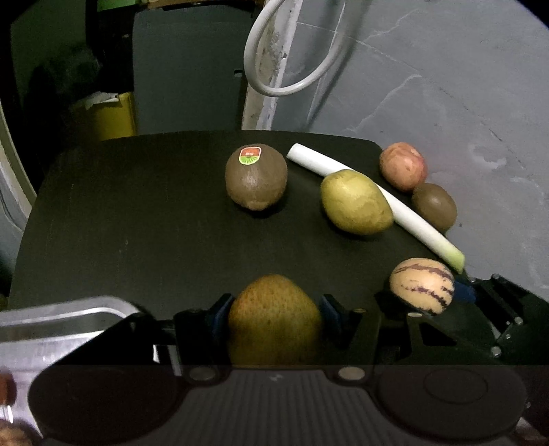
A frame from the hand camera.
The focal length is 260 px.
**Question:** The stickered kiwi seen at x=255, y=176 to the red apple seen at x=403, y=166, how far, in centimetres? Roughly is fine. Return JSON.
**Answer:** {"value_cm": 19}

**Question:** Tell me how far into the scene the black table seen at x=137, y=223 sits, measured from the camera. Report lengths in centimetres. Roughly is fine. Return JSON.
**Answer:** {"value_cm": 19}

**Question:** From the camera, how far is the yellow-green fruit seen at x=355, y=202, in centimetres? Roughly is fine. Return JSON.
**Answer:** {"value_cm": 20}

